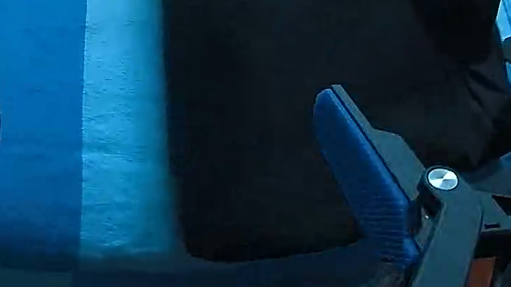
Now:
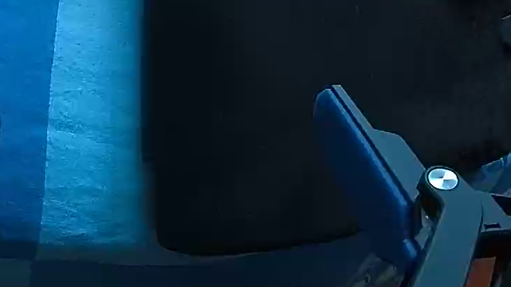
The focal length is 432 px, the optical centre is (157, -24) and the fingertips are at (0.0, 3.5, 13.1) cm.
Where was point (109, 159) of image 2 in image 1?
[139, 176]
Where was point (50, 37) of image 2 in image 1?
[79, 66]
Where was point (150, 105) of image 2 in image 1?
[175, 122]
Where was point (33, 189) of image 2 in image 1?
[72, 207]
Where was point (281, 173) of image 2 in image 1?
[300, 181]
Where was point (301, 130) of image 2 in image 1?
[306, 135]
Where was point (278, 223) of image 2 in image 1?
[298, 227]
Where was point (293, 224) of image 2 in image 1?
[312, 228]
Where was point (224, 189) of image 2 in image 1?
[247, 198]
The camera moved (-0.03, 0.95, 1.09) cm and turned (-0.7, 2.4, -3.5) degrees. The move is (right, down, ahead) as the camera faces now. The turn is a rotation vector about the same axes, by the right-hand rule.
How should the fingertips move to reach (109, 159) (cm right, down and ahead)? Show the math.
Same point in image 1: (139, 176)
Lens distortion: too large to triangulate
Depth by eye ≈ 15.1 cm
Right of the camera ≈ -1.8 cm
Down from the camera ≈ 6.9 cm
From the fingertips = (right, down, depth) − fingertips = (-1.8, 6.9, 15.1) − (0.0, 3.5, 13.1) = (-1.8, 3.4, 2.0) cm
Between the fingers? no
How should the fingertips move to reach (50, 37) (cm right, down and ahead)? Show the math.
Same point in image 1: (79, 66)
Lens distortion: too large to triangulate
Depth by eye ≈ 16.5 cm
Right of the camera = (x − centre x) × depth ÷ focal length = (50 − 157) × 16.5 ÷ 432 = -4.1 cm
Down from the camera = (y − centre y) × depth ÷ focal length = (37 − (-24)) × 16.5 ÷ 432 = 2.3 cm
From the fingertips = (right, down, depth) − fingertips = (-4.1, 2.3, 16.5) − (0.0, 3.5, 13.1) = (-4.1, -1.2, 3.4) cm
Between the fingers? no
